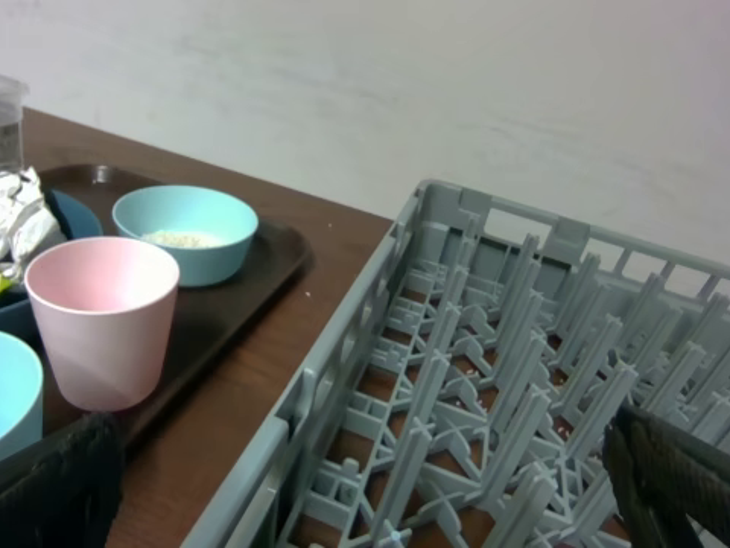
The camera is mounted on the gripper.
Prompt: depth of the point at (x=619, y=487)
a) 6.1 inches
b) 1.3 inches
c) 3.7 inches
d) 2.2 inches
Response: c

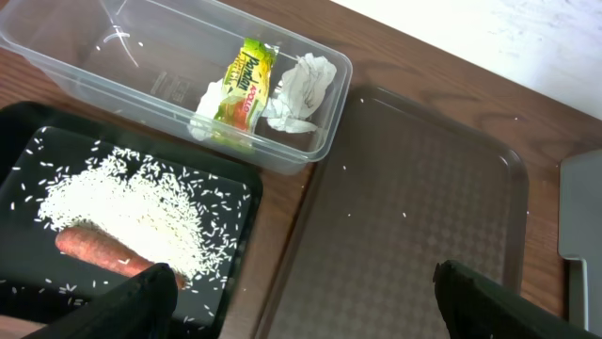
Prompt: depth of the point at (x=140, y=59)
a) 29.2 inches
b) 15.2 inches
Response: b

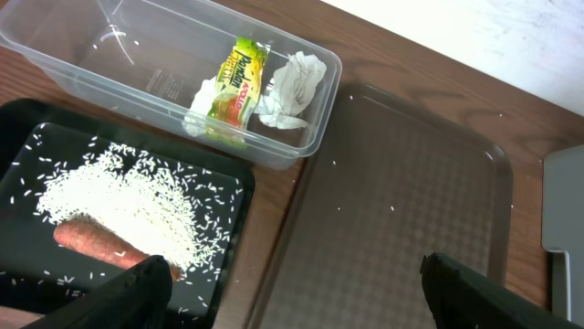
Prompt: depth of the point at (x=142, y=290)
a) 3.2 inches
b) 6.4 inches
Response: a

